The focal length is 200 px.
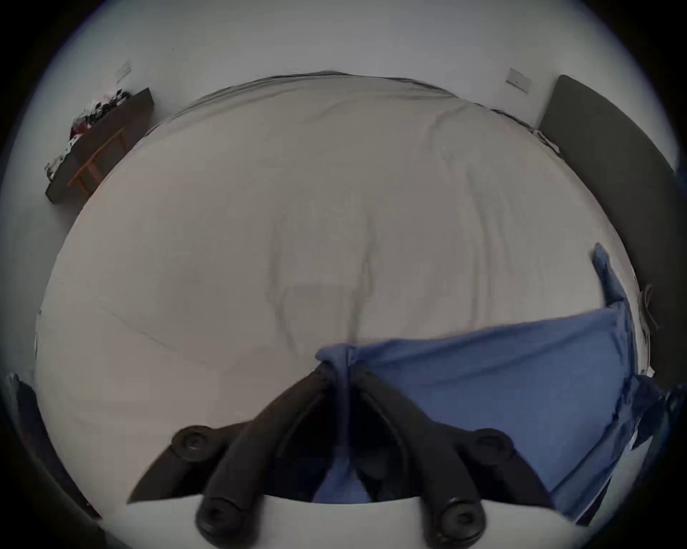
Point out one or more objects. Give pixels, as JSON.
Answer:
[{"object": "dark side table", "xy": [101, 137]}]

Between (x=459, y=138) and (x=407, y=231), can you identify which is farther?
(x=459, y=138)

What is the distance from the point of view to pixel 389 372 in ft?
0.393

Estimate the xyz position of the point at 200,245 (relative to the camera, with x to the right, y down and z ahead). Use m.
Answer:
(-0.126, -0.026, 0.150)

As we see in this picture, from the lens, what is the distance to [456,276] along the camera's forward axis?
0.145 metres

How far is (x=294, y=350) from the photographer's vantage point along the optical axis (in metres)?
0.117

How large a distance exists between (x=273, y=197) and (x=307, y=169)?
0.055 meters

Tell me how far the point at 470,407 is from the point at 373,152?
0.281m

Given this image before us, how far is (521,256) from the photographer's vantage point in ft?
0.525

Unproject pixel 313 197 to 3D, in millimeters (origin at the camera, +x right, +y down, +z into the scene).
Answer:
(-27, -71, 177)

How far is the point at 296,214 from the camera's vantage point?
0.167 meters

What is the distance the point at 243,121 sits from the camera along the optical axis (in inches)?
11.38

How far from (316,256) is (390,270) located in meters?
0.056

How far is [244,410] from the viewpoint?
0.097 m

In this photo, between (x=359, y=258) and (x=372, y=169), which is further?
(x=372, y=169)

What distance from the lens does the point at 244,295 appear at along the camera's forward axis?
131mm

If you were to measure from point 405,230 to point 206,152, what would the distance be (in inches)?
12.54
